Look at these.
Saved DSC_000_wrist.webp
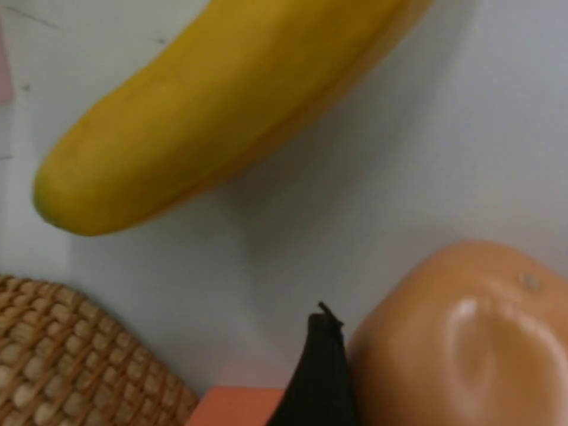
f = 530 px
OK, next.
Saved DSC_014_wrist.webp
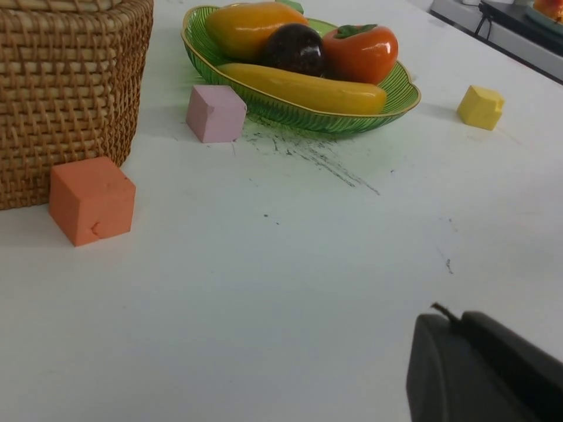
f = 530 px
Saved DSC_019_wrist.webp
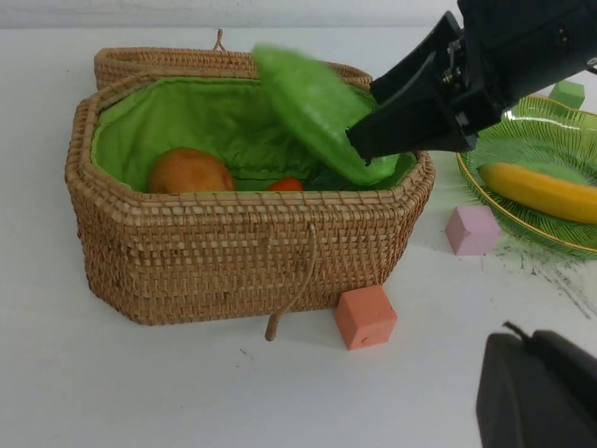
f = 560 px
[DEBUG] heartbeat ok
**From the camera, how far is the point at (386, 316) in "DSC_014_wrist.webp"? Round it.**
Close to 34 cm.

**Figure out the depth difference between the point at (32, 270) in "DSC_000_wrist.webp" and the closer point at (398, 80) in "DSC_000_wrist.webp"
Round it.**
About 6 cm.

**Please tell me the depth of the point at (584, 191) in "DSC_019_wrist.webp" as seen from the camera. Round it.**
Close to 55 cm.

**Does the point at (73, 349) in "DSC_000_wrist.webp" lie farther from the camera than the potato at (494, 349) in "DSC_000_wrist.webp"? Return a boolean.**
true

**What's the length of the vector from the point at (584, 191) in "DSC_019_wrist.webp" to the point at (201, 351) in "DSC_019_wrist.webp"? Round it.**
Roughly 40 cm.

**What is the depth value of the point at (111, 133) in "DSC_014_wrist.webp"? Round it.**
The depth is 31 cm.

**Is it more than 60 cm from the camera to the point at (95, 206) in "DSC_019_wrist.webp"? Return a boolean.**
false

